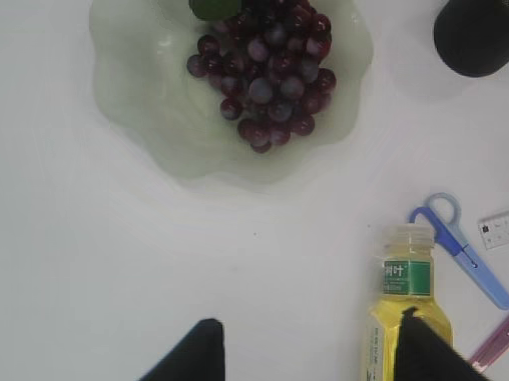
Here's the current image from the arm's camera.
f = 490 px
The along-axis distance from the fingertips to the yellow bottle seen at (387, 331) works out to 22.6 cm.
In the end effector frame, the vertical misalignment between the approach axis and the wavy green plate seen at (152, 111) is 1.3 cm up.
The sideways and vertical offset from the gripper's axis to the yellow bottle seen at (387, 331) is 6.2 cm right and 14.2 cm down.
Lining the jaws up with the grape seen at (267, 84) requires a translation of 3.1 cm left and 3.7 cm up.
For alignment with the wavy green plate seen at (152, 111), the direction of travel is left.
